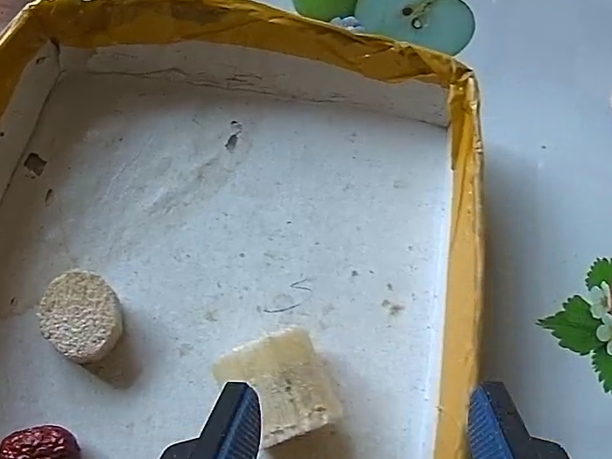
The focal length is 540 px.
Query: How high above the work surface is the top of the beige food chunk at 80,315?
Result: Its top is 1.6 cm up.
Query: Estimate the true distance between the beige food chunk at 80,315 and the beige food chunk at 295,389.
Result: Approximately 7.8 cm.
